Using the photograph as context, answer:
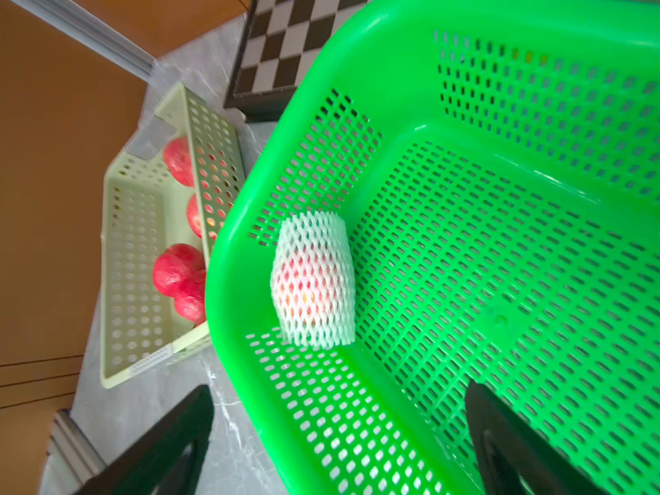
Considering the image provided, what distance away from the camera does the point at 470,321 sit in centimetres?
20.4

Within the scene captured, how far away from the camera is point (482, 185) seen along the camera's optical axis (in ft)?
0.697

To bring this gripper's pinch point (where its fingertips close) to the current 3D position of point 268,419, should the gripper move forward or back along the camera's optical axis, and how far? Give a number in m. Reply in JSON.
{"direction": "forward", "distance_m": 0.083}

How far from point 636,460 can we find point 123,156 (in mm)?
590

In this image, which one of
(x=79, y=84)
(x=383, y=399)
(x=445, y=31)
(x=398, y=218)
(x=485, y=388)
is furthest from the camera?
(x=79, y=84)

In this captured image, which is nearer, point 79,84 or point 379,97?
point 379,97

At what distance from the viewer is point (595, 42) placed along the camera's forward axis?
11.3cm

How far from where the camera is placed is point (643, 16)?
0.103 m

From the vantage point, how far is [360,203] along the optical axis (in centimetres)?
27.0

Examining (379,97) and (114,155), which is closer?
(379,97)

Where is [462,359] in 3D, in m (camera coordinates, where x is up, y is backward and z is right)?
(-0.078, -0.207, 0.100)

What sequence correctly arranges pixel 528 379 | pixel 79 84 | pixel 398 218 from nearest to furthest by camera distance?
1. pixel 528 379
2. pixel 398 218
3. pixel 79 84

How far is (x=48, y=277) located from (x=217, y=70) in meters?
0.512

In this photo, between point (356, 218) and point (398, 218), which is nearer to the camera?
point (398, 218)

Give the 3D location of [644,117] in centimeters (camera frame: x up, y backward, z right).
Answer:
(5.5, -11.9, 14.3)

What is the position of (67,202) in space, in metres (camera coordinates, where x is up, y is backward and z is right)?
(0.087, -0.590, -0.539)

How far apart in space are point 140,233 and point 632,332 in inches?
22.01

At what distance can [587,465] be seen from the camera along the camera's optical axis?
0.160 metres

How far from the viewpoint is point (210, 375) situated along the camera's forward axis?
0.361m

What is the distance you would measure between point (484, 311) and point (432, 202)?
0.090m

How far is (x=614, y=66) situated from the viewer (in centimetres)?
11.3

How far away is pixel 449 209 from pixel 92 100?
762mm

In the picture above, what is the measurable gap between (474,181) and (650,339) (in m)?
0.135

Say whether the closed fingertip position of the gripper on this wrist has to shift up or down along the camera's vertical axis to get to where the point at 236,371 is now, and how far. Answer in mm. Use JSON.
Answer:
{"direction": "down", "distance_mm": 32}

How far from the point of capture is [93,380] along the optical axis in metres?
0.546

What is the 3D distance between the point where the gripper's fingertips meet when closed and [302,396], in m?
0.115

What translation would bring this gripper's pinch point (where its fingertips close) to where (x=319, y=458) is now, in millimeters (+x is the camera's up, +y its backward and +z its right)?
(-69, -73, -11)
